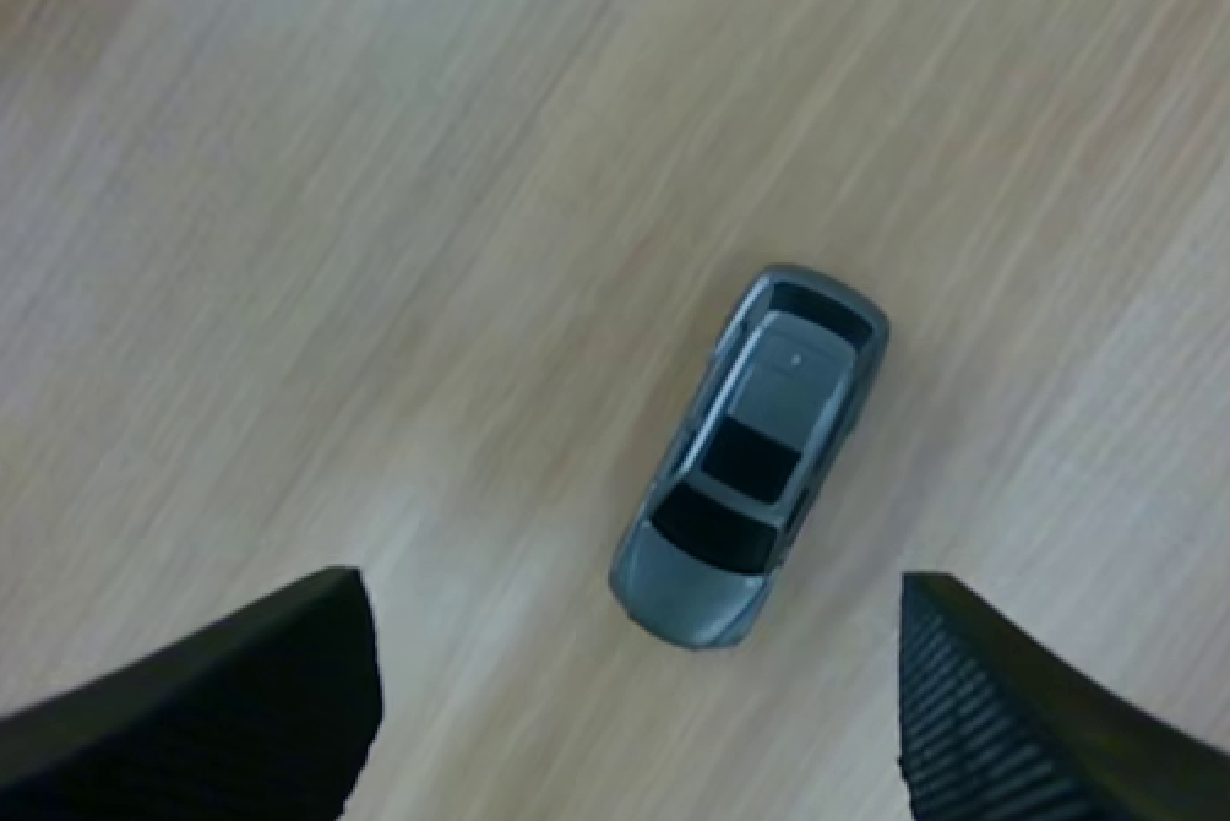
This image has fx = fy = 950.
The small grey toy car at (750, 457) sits 6.0 inches from the camera.
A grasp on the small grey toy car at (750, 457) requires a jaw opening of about 1.0 inches.
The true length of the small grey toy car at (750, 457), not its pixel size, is 2.7 inches.
